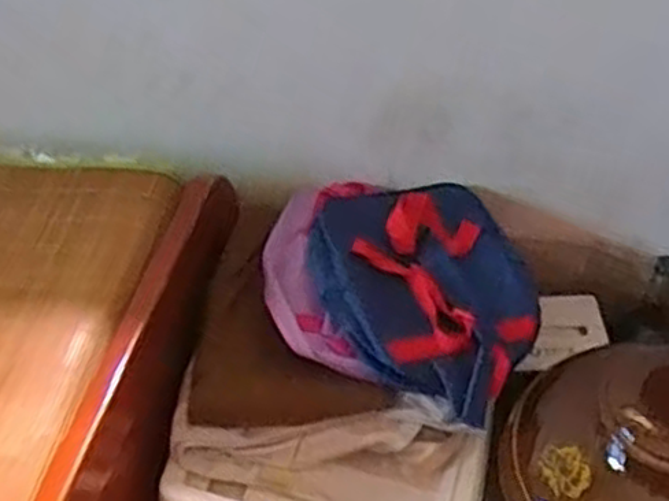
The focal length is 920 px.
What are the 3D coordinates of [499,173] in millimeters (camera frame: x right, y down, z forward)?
(217, -102, 1215)

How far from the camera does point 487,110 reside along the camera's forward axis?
1.161 m

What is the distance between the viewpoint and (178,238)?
107.6 centimetres

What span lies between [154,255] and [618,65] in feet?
1.986

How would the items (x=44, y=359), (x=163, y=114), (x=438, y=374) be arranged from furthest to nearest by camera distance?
(x=163, y=114), (x=438, y=374), (x=44, y=359)

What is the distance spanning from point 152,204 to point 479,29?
446 millimetres

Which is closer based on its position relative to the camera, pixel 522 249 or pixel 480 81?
pixel 480 81

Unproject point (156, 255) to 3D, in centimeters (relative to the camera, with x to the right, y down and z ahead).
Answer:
(-20.8, 0.6, 106.5)

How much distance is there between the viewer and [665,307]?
1286 millimetres

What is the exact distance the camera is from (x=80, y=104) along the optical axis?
1368mm

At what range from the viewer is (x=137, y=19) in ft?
4.276

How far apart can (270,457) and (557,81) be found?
574 millimetres

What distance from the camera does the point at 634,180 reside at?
3.974 ft

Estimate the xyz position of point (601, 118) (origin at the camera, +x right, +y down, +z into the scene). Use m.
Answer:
(0.334, -0.166, 1.165)

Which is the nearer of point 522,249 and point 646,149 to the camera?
point 646,149

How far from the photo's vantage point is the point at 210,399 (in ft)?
3.628

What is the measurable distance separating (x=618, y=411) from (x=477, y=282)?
23.7cm

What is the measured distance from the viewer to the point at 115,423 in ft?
3.196

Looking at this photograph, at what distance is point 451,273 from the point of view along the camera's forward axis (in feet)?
3.796

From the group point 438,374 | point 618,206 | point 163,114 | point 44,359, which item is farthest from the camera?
point 163,114

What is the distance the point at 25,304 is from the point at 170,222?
19.4cm

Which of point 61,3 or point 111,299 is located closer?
point 111,299

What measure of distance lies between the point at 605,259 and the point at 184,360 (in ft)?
1.942
